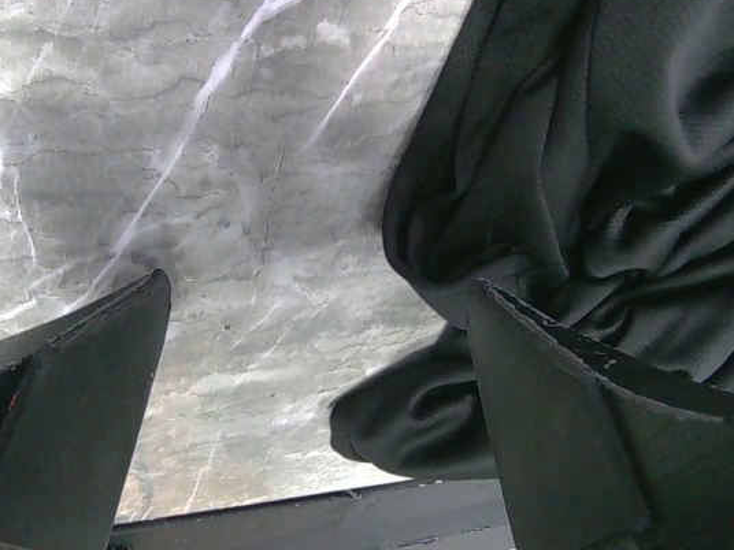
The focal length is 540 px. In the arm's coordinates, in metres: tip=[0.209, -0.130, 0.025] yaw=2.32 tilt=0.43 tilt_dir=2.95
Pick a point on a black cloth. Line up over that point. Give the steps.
Black cloth: at (588, 170)
Where the gripper would land: (297, 249)
Error right in the picture: about 0.081 m
Error up in the picture: about 0.024 m
Picture right, in the arm's axes = (cos(yaw), sin(yaw)) = (cos(2.32), sin(2.32)) = (-0.681, 0.732)
Picture up, in the arm's axes = (-sin(yaw), cos(yaw)) = (-0.732, -0.681)
Move = error right * picture right + error up * picture up = 0.081 * (-0.681, 0.732) + 0.024 * (-0.732, -0.681) = (-0.073, 0.043) m
New position = tip + move = (0.209, -0.130) + (-0.073, 0.043) = (0.136, -0.087) m
Length of the move = sqrt((-0.073)^2 + 0.043^2) = 0.085 m
Lined up before moving (within 0.02 m)? 0.085 >= 0.02, so no
